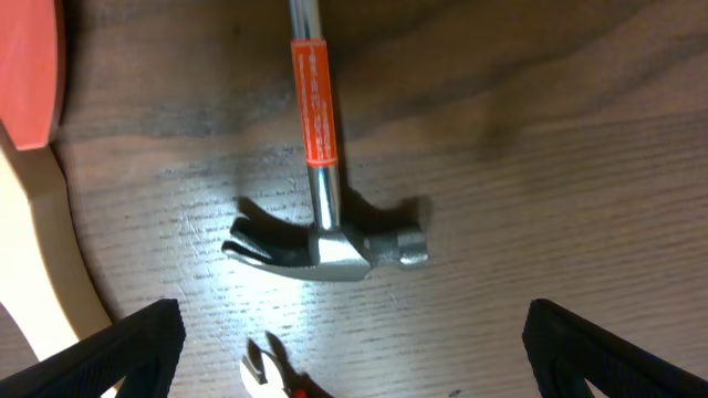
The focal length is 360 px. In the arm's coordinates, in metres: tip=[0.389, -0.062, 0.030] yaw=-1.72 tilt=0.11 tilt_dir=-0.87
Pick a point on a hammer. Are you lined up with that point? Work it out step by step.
Hammer: pixel (343, 253)
Going straight down, the gripper lands at: (344, 271)
Gap right in the image ~ 0.000 m
Gap up in the image ~ 0.008 m
Image right, in the arm's axes = (cos(yaw), sin(yaw)) = (cos(-1.72), sin(-1.72)) = (-0.149, -0.989)
Image up, in the arm's axes = (-sin(yaw), cos(yaw)) = (0.989, -0.149)
Move = gap right * image right + gap up * image up = 0.000 * (-0.149, -0.989) + 0.008 * (0.989, -0.149) = (0.008, -0.001) m
Goal = tip + move = (0.389, -0.062) + (0.008, -0.001) = (0.397, -0.063) m
Distance to move = sqrt(0.008**2 + (-0.001)**2) = 0.008 m
Lined up (within 0.02 m)? 0.008 < 0.02, so yes
